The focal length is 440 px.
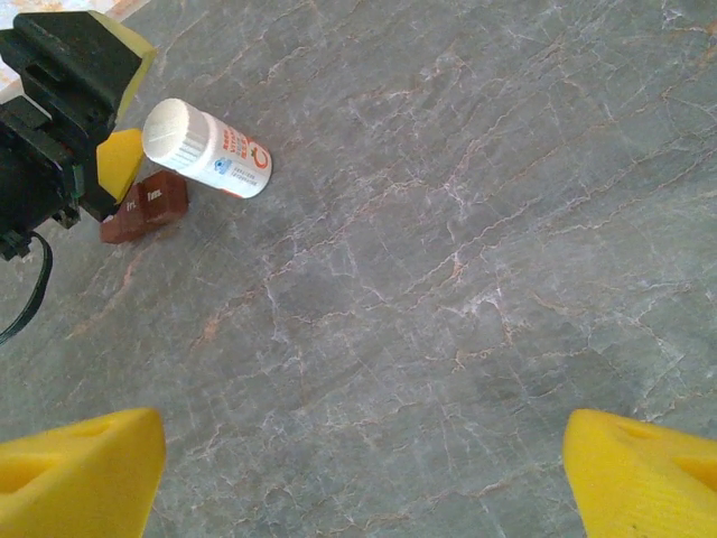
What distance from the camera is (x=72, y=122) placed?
9.18 inches

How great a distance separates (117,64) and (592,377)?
11.91 inches

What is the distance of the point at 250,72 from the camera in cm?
35.9

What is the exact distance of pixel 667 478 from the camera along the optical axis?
6.4 centimetres

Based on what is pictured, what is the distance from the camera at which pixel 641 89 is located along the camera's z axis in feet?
0.751

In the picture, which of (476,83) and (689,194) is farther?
(476,83)

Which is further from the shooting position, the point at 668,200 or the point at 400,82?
the point at 400,82

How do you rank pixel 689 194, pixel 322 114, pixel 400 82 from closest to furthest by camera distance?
pixel 689 194
pixel 400 82
pixel 322 114

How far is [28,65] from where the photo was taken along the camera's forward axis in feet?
0.736

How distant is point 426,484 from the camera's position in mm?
248

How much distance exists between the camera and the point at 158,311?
14.38 inches

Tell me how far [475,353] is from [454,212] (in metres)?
0.084

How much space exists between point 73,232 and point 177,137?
0.836 ft

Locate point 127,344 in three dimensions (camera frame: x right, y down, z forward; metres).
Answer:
(-0.204, 0.069, 0.376)

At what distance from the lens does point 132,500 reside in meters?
0.082

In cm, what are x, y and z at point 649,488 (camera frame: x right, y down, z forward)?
(4.4, 3.4, 6.7)

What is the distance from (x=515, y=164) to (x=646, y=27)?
0.315 ft

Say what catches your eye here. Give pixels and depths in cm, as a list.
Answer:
- containers [143, 210]: 35.7 cm
